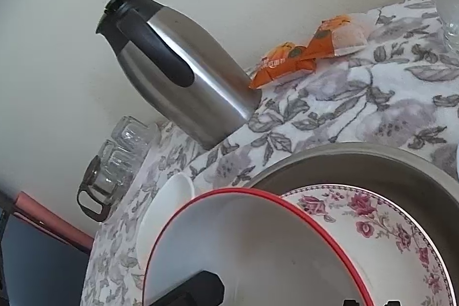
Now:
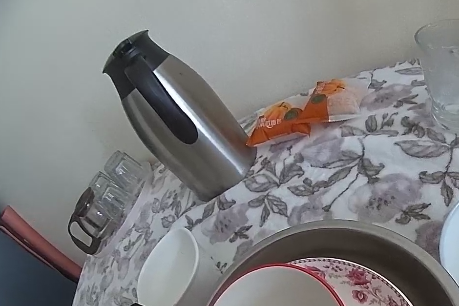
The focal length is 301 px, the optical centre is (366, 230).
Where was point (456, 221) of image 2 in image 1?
out of view
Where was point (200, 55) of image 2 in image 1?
[200, 9]
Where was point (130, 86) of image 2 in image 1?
[124, 39]
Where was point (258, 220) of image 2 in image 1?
[261, 159]
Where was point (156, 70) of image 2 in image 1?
[150, 20]
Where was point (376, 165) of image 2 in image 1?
[386, 92]
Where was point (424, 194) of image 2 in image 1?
[438, 118]
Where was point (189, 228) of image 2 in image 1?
[193, 177]
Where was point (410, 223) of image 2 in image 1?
[424, 148]
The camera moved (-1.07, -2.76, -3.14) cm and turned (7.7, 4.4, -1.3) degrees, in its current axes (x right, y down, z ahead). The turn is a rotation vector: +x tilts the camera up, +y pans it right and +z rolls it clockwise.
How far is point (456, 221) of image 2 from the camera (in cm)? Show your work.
Match in image 1: out of view, so can't triangulate
Depth by eye ≈ 21.1 cm
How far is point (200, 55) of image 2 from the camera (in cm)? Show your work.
Match in image 1: (200, 9)
Lens distortion: too large to triangulate
Depth by eye ≈ 42.2 cm
